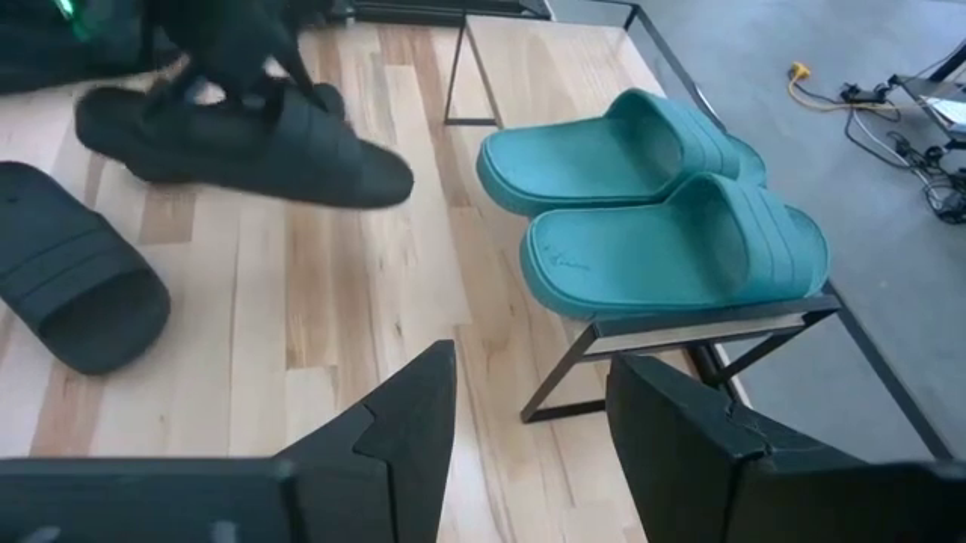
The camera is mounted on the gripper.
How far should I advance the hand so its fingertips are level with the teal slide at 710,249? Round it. 25 centimeters
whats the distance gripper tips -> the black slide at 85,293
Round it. 43 centimeters
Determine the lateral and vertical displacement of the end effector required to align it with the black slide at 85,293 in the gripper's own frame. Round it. 33 centimeters to the left and 9 centimeters down
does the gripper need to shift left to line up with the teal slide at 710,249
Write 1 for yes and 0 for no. 0
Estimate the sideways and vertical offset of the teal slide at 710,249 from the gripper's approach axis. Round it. 16 centimeters to the right and 6 centimeters down
